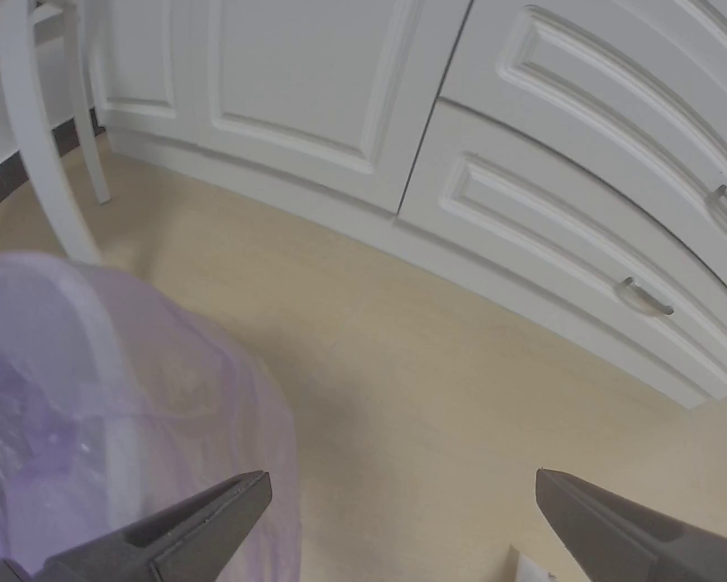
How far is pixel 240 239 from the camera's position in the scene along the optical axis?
46.6cm

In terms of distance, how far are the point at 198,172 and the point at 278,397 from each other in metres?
0.499

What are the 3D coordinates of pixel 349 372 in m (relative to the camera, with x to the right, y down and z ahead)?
(-0.018, 0.098, 0.346)

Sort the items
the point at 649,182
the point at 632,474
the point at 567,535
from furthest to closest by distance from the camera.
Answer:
the point at 632,474 → the point at 649,182 → the point at 567,535

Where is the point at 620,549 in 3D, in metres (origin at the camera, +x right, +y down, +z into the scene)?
(0.056, 0.055, 0.032)

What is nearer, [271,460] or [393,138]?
[271,460]

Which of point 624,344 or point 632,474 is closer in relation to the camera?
point 632,474

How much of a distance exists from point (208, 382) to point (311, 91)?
0.389 meters

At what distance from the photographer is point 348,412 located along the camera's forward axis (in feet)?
1.022

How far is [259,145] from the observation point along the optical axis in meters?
0.446

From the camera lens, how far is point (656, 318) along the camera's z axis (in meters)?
0.326

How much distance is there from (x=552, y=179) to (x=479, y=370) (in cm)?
27.2

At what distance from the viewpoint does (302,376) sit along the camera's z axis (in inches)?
13.05

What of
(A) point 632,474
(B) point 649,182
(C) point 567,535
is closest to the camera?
(C) point 567,535

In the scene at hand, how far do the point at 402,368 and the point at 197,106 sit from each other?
54.7 cm

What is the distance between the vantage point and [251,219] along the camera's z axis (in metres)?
0.505

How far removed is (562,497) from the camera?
0.196 ft

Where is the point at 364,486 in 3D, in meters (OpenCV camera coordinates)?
(-0.003, 0.200, 0.259)

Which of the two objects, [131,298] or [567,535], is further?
[131,298]

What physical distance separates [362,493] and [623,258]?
1.476ft

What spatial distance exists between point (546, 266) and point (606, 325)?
0.169m

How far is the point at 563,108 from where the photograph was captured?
0.805 feet

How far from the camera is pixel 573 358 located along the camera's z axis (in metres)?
0.423
